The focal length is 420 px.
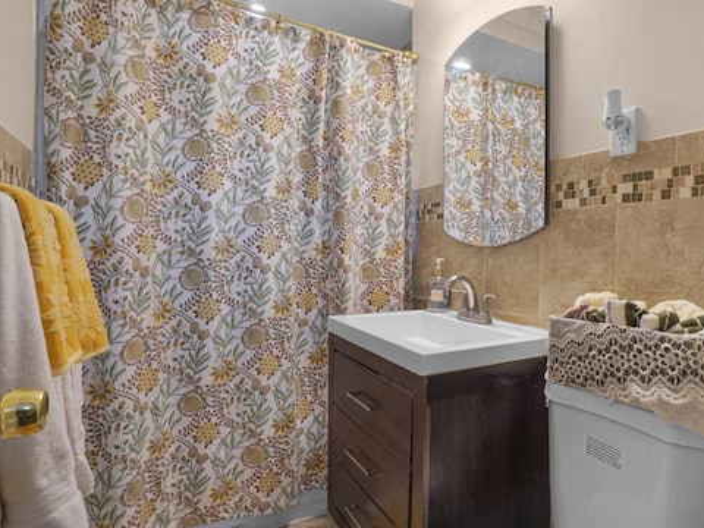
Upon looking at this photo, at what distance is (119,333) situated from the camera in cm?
160

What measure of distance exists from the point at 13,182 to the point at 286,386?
45.9 inches

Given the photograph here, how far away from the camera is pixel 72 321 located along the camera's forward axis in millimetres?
954

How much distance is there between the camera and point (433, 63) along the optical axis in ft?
6.51

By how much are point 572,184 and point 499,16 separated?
76cm

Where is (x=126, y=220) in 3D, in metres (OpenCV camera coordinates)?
(-0.80, -0.16, 1.62)

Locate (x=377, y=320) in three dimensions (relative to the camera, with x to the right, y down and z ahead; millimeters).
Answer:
(110, 229, 1717)

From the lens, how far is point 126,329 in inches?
63.7

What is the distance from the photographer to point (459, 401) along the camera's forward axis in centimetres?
111

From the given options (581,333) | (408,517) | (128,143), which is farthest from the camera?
(128,143)

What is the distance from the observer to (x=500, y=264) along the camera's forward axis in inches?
61.8

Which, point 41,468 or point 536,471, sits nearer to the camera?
point 41,468

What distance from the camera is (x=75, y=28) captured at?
1.56 metres

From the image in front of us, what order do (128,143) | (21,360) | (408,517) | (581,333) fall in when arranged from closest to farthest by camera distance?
1. (21,360)
2. (581,333)
3. (408,517)
4. (128,143)

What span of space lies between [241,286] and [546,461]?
1.29m

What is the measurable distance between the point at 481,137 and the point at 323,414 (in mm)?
1408

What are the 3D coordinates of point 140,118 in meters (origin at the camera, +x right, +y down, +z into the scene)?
(-0.77, -0.53, 1.64)

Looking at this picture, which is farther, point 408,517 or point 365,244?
point 365,244

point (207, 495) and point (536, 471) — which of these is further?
point (207, 495)

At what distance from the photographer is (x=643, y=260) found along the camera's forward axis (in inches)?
41.9

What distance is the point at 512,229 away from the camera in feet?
4.93

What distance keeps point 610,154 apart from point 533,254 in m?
0.41

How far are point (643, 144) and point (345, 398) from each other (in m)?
1.24
